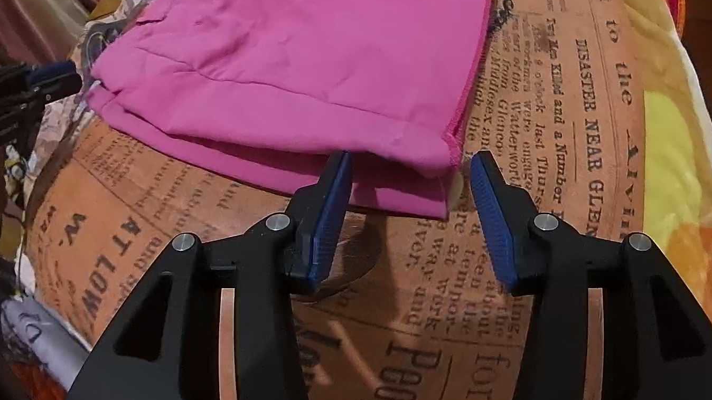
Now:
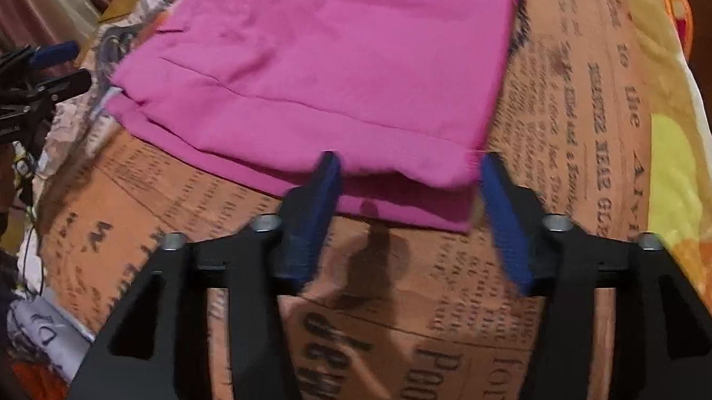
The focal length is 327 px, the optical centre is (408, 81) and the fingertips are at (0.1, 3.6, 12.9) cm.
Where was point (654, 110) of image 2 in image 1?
[647, 87]
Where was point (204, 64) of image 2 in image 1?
[179, 51]
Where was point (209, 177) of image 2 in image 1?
[179, 163]
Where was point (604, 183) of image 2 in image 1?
[595, 164]
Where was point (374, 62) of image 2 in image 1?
[348, 41]
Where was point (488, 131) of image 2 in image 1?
[469, 111]
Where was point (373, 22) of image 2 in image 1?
[349, 2]
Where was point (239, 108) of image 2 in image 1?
[209, 92]
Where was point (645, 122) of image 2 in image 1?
[637, 100]
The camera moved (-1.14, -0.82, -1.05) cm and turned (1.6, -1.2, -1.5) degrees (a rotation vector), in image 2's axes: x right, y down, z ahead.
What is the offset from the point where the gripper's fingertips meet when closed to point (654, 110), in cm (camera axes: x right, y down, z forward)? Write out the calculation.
Match in image 1: (647, 87)
Lens distortion: too large to triangulate
Depth by eye ≈ 20.5 cm
Right of the camera ≈ 19.5 cm
Down from the camera ≈ 2.3 cm
From the fingertips = (right, down, depth) - fingertips = (19.5, 2.3, 20.5) - (0.1, 3.6, 12.9) = (19.4, -1.3, 7.6) cm
If I closed now, would that point be between the fingertips? no
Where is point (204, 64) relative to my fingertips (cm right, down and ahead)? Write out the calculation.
Match in image 1: (179, 51)
Lens distortion: too large to triangulate
Depth by eye ≈ 21.9 cm
Right of the camera ≈ -15.9 cm
Down from the camera ≈ -1.4 cm
From the fingertips = (right, down, depth) - fingertips = (-15.9, -1.4, 21.9) - (0.1, 3.6, 12.9) = (-16.0, -5.0, 9.0) cm
If I closed now, would that point be between the fingertips? no
